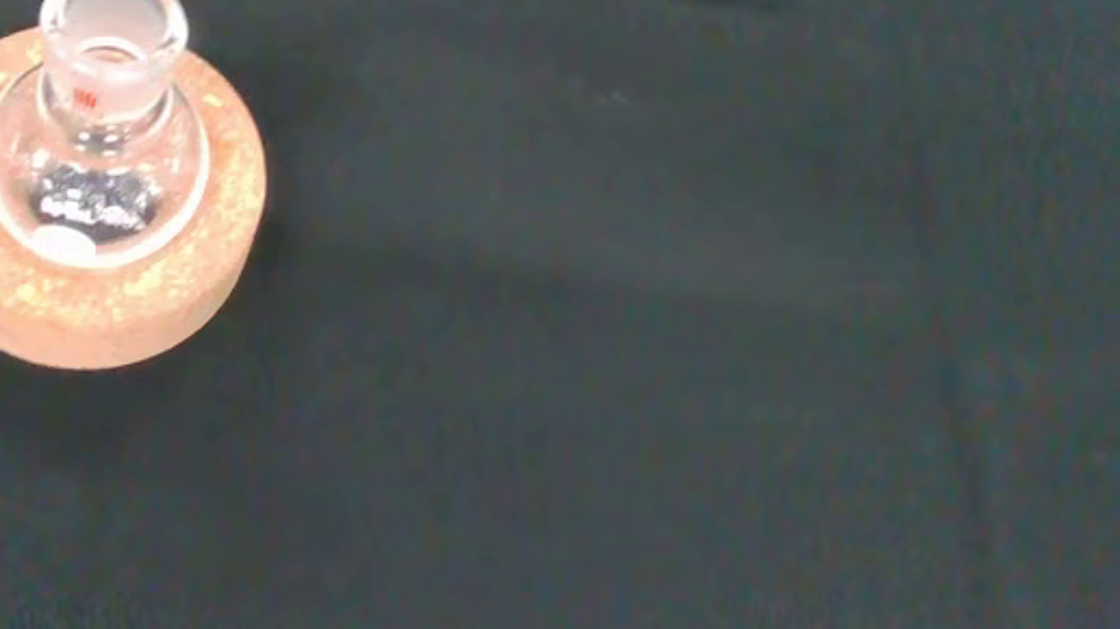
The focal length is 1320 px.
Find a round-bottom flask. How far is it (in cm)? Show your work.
Position in the image: (94, 146)
Opposite edges: (17, 78), (208, 173)
Size in pixels = √((208 − 17)² + (173 − 78)²) = 213 px
Real size ≈ 4.6 cm
Distance from the camera = focal length × real size / size in pixels = 1320 × 4.6 / 213 = 28.5 cm
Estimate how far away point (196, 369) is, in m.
0.318
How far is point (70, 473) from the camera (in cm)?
30.0
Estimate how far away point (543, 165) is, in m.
0.369
